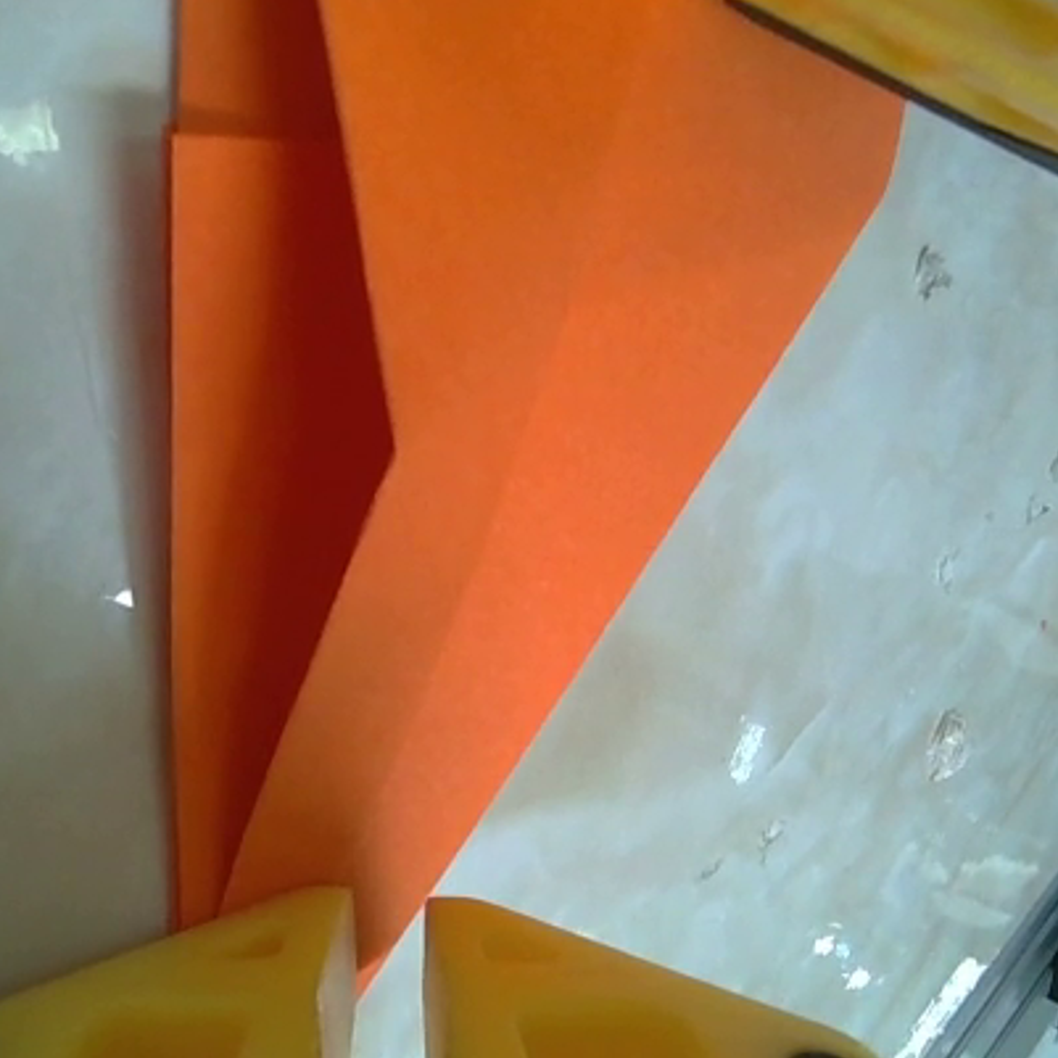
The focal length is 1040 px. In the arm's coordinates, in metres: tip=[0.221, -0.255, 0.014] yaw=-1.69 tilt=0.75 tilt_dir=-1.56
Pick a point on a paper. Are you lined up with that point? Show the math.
Paper: at (526, 370)
Going straight down, the gripper lands at: (370, 933)
Error right in the picture ≈ 0.017 m
Error up in the picture ≈ 0.049 m
Picture right, in the arm's axes = (cos(yaw), sin(yaw)) = (cos(-1.69), sin(-1.69)) = (-0.119, -0.993)
Picture up, in the arm's axes = (-sin(yaw), cos(yaw)) = (0.993, -0.119)
Move = error right * picture right + error up * picture up = 0.017 * (-0.119, -0.993) + 0.049 * (0.993, -0.119) = (0.047, -0.023) m
New position = tip + move = (0.221, -0.255) + (0.047, -0.023) = (0.268, -0.278) m
Length of the move = sqrt(0.047^2 + (-0.023)^2) = 0.052 m
Lined up (within 0.02 m)? 0.052 >= 0.02, so no
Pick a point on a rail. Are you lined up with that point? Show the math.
Rail: at (995, 1017)
Going straight down, the gripper lands at: (370, 933)
Error right in the picture ≈ 0.230 m
Error up in the picture ≈ -0.157 m
Picture right, in the arm's axes = (cos(yaw), sin(yaw)) = (cos(-1.69), sin(-1.69)) = (-0.119, -0.993)
Picture up, in the arm's axes = (-sin(yaw), cos(yaw)) = (0.993, -0.119)
Move = error right * picture right + error up * picture up = 0.230 * (-0.119, -0.993) + (-0.157) * (0.993, -0.119) = (-0.183, -0.210) m
New position = tip + move = (0.221, -0.255) + (-0.183, -0.210) = (0.038, -0.465) m
Length of the move = sqrt((-0.183)^2 + (-0.210)^2) = 0.279 m
Lined up (within 0.02 m)? 0.279 >= 0.02, so no
